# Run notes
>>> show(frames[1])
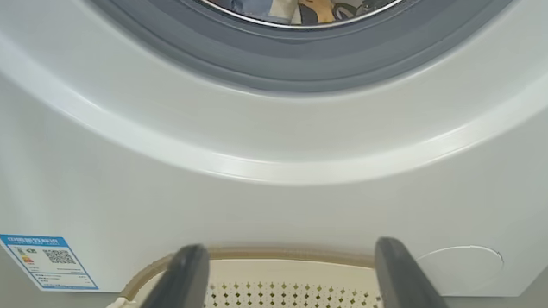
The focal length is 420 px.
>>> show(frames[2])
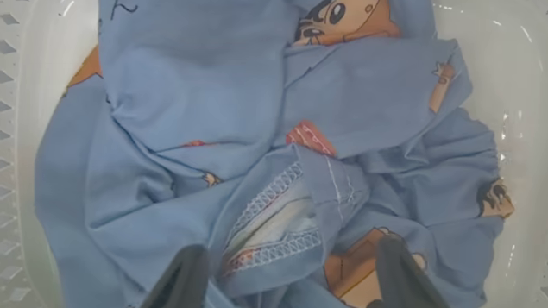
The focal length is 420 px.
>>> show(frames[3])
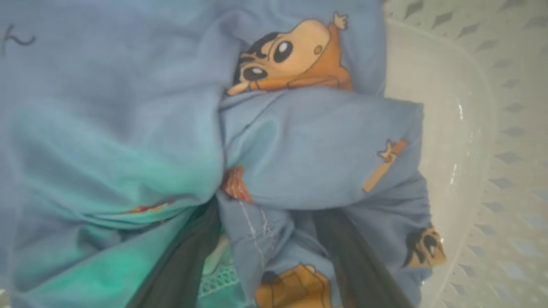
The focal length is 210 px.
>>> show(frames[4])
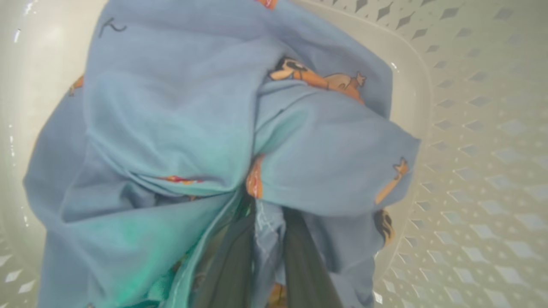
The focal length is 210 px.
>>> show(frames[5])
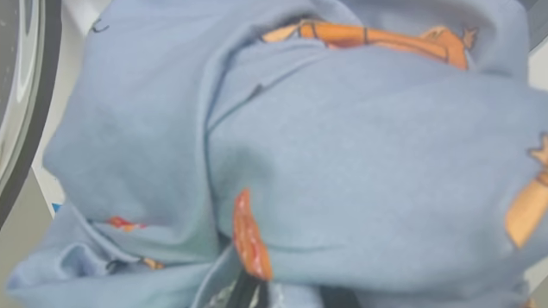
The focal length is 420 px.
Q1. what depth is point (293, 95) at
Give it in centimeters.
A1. 7.5

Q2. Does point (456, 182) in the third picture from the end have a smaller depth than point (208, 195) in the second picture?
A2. Yep.

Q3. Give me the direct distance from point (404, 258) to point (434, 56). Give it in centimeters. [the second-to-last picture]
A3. 10.4

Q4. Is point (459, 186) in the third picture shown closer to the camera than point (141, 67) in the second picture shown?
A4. Yep.

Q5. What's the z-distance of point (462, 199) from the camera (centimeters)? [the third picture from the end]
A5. 8.3

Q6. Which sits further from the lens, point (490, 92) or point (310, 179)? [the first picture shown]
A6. point (310, 179)

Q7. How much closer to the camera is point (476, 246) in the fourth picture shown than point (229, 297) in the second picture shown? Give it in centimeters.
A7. 5.5

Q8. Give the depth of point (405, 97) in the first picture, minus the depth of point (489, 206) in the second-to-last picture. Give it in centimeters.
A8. 21.8

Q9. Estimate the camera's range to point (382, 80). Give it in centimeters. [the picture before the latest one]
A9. 8.7

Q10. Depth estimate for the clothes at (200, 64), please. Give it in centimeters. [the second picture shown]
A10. 14.7

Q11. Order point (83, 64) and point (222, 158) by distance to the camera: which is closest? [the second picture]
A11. point (222, 158)

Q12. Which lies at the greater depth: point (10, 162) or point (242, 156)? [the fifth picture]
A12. point (10, 162)

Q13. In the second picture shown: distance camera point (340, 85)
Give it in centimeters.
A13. 14.7

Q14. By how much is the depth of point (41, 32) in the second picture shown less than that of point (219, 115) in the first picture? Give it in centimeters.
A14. 14.7

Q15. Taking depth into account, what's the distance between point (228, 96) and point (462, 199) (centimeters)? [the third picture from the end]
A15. 10.2

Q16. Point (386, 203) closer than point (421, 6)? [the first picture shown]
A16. Nope.

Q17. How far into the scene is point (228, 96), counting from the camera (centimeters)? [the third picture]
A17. 7.7

